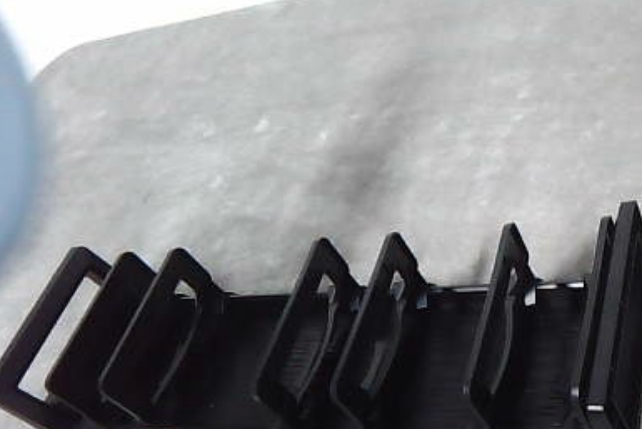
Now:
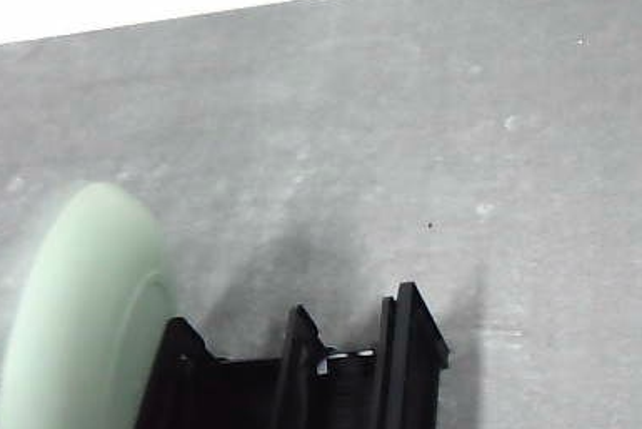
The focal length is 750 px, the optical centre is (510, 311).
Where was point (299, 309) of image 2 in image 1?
[511, 227]
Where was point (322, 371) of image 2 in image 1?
[530, 301]
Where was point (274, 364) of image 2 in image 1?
[482, 290]
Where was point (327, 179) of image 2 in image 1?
[547, 116]
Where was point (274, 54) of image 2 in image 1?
out of view
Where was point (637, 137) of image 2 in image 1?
out of view
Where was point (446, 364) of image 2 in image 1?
out of view
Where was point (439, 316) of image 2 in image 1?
out of view
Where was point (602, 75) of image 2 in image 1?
out of view
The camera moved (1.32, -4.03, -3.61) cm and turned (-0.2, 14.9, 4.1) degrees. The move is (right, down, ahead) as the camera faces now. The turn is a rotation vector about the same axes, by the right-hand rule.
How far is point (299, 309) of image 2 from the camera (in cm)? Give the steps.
In image 1: (511, 227)
Lens distortion: small
Corrected for the turn = (511, 227) rotated by (0.2, -14.9, -4.1) degrees = (305, 229)
Parallax in y = 229 - 309 = -80 px
Pixels from centre = 229 - 311 = -82 px
Depth = (focal length × move down - pixels from centre × move ahead) / parallax = (750 × (-4.03) - (-82) × (-3.61)) / (-80) = (-3022.5 - 296.02) / (-80) = -3318.52 / (-80) = 41.5 cm
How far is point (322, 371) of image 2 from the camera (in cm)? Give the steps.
In image 1: (530, 301)
Lens distortion: small
Corrected for the turn = (530, 301) rotated by (0.2, -14.9, -4.1) degrees = (331, 304)
Parallax in y = 304 - 371 = -67 px
Pixels from centre = 304 - 311 = -7 px
Depth = (focal length × move down - pixels from centre × move ahead) / parallax = (750 × (-4.03) - (-7) × (-3.61)) / (-67) = (-3022.5 - 25.27) / (-67) = -3047.77 / (-67) = 45.5 cm
